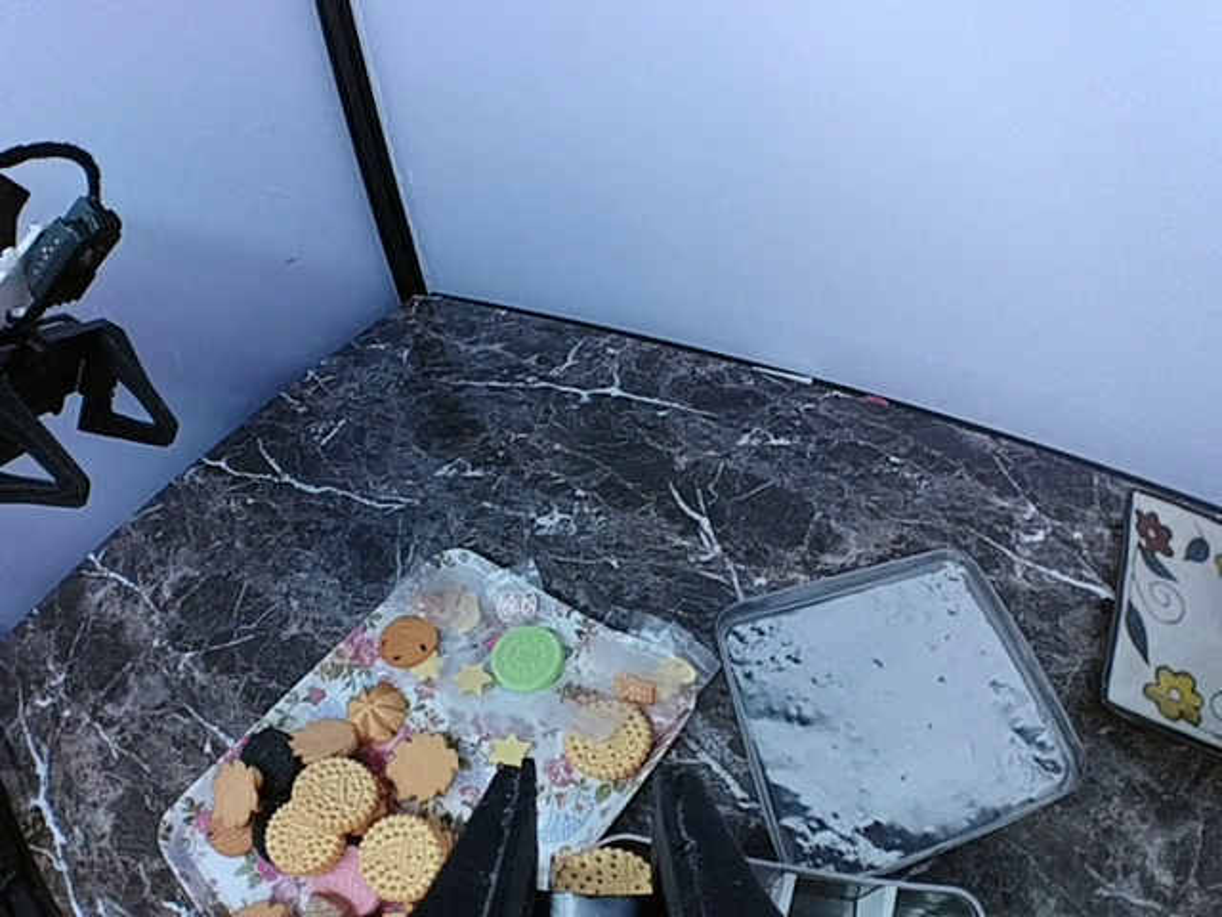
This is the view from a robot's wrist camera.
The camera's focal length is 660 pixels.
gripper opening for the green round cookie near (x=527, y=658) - 0.04 m
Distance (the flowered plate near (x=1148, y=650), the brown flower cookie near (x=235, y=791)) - 0.57 m
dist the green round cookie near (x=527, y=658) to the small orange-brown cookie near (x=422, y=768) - 0.09 m
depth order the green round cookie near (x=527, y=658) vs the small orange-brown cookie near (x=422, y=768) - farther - The green round cookie
